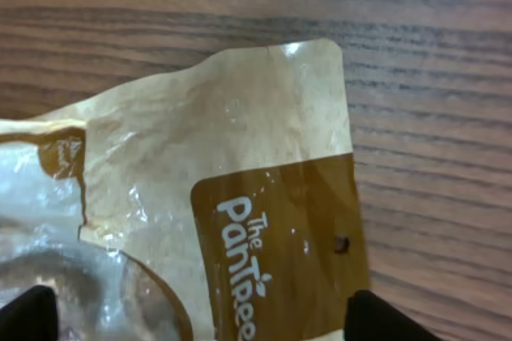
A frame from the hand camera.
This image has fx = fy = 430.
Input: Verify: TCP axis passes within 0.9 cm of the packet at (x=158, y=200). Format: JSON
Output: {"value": false}
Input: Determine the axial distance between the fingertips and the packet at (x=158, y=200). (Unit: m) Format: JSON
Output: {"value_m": 0.066}
